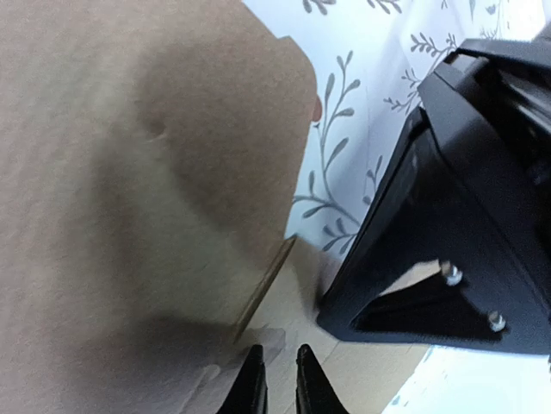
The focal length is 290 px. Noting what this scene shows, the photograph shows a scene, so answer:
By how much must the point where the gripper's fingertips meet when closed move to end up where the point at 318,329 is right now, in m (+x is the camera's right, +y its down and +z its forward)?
(0.016, -0.001, 0.021)

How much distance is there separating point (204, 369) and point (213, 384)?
10mm

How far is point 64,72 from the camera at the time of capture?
0.045 meters

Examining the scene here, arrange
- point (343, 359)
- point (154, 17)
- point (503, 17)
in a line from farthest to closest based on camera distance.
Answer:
point (503, 17)
point (343, 359)
point (154, 17)

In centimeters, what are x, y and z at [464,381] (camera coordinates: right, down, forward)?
(38.1, 35.7, 43.8)

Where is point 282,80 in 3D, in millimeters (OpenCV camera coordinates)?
(2, -34, 75)

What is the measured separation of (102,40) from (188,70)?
0.069 ft

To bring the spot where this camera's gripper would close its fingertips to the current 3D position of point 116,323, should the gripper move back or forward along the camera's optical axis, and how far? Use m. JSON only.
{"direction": "back", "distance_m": 0.027}

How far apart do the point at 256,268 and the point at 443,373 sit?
450mm

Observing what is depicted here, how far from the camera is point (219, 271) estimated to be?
0.262ft

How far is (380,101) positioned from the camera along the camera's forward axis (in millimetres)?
99

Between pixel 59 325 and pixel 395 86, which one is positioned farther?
pixel 395 86

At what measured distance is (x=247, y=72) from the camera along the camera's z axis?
69mm

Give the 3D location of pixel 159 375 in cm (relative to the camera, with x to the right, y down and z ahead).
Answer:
(-3.7, 5.4, 7.7)

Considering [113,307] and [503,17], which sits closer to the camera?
[113,307]

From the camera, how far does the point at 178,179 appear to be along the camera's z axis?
6.7 cm

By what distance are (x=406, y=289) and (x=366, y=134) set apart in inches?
2.19

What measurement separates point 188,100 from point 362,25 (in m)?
0.066

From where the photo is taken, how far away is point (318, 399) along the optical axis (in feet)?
0.198

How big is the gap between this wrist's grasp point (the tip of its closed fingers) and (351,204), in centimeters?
6.0

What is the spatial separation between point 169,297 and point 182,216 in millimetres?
23

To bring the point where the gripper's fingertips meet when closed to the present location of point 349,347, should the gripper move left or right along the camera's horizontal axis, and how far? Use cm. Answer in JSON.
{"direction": "right", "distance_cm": 3.6}

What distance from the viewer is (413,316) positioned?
0.268ft

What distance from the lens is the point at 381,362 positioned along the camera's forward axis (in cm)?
16.8

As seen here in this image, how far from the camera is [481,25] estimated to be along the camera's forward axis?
142 millimetres

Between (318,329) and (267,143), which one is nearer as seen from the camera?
(267,143)

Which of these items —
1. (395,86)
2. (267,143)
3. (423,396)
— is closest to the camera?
(267,143)
